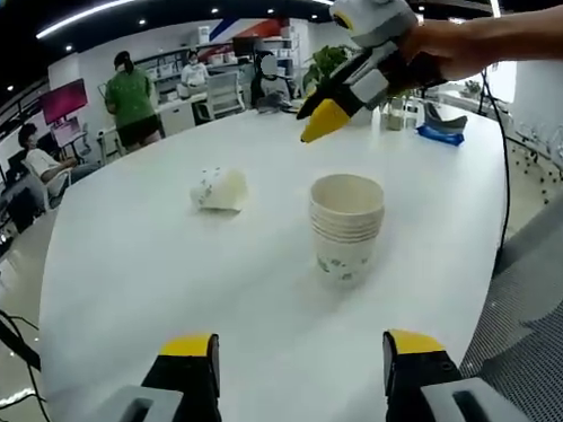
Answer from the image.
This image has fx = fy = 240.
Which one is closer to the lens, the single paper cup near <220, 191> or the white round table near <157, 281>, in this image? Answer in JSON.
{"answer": "white round table"}
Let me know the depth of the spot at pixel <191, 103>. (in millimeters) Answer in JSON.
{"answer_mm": 2515}
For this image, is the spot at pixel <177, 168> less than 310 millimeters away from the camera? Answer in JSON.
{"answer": false}
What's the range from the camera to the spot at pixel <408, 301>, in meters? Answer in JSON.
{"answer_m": 0.232}
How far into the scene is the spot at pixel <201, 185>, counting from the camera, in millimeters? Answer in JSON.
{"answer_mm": 411}
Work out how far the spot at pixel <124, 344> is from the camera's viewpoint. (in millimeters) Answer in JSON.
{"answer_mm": 213}
